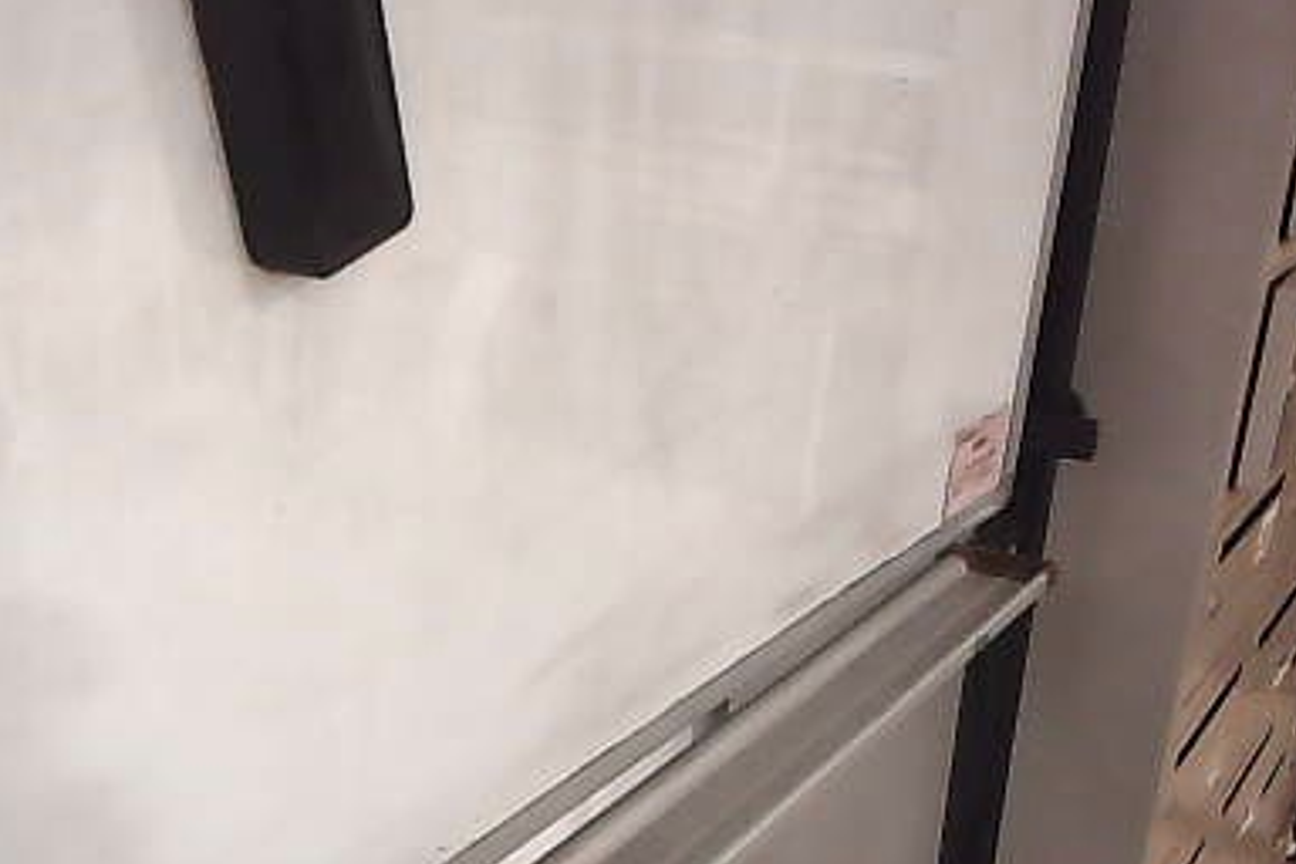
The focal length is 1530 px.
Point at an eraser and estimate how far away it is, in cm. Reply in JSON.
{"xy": [285, 25], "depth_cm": 40.7}
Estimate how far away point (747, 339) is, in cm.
74.9
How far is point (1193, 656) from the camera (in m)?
1.14
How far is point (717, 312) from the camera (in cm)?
71.4
